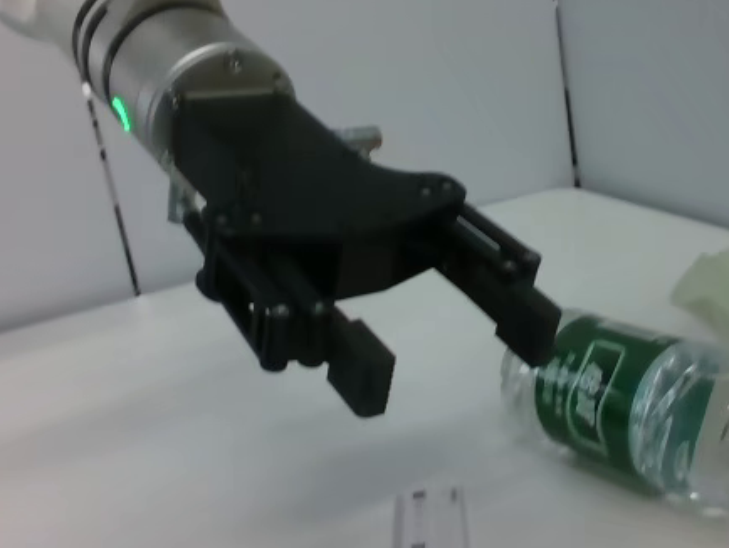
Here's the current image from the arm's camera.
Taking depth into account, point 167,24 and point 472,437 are 9.6 inches apart.
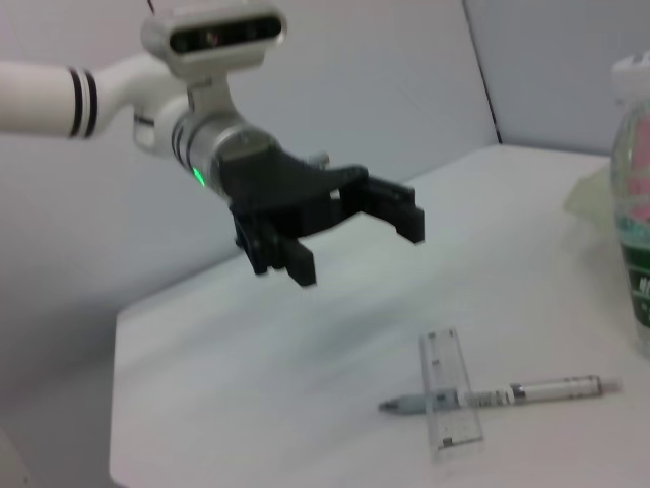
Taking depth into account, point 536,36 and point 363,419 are 21.7 inches apart.
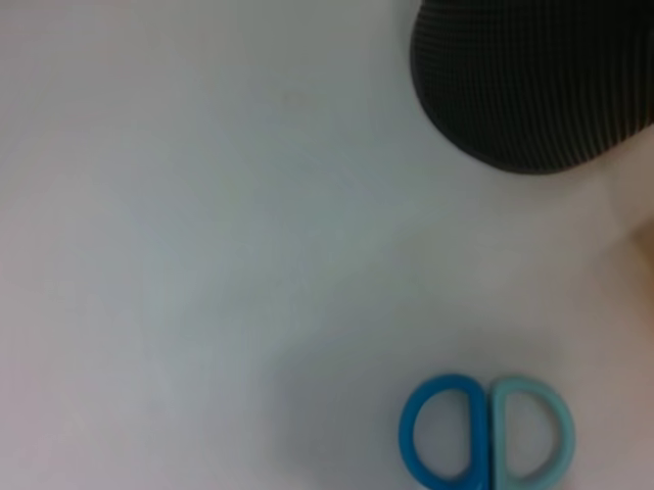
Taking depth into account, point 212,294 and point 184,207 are 1.1 inches apart.
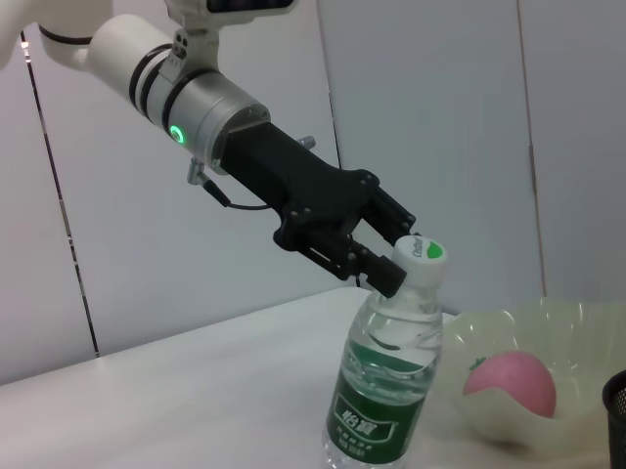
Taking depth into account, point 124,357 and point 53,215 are 8.0 inches apart.
